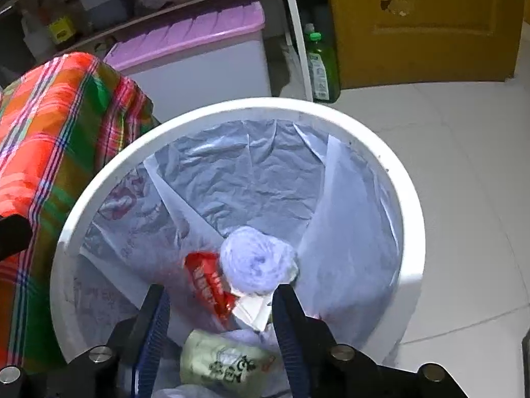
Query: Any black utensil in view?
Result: no
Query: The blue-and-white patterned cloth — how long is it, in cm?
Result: I can't tell, because I don't see any blue-and-white patterned cloth.
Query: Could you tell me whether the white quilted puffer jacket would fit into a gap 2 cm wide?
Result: I can't see the white quilted puffer jacket here.
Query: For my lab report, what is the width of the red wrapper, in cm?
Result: 3 cm, roughly.
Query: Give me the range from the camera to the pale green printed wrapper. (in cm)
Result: It's roughly 23 cm from the lens.
